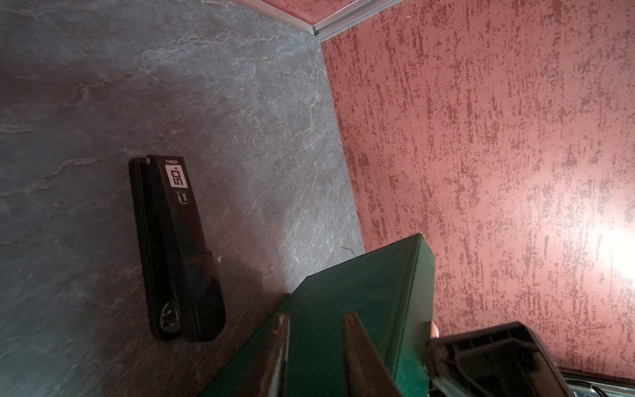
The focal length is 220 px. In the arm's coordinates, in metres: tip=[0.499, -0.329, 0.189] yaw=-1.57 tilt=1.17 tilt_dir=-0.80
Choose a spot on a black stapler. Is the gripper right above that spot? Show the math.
Black stapler: at (184, 295)
Where the gripper would land: (132, 290)
Offset right in the picture ≈ 0.016 m
Offset up in the picture ≈ -0.002 m
Picture right, in the arm's axes = (cos(yaw), sin(yaw)) = (cos(-1.57), sin(-1.57)) = (0.001, -1.000)
Picture up, in the arm's axes = (-sin(yaw), cos(yaw)) = (1.000, 0.001)
Move = offset right × picture right + offset up × picture up = 0.016 × (0.001, -1.000) + (-0.002) × (1.000, 0.001) = (-0.002, -0.016) m
Target = tip + move = (0.499, -0.329) + (-0.002, -0.016) = (0.497, -0.345) m
Distance to move = √((-0.002)² + (-0.016)²) = 0.016 m
Lined up (within 0.02 m)? 0.016 < 0.02, so yes
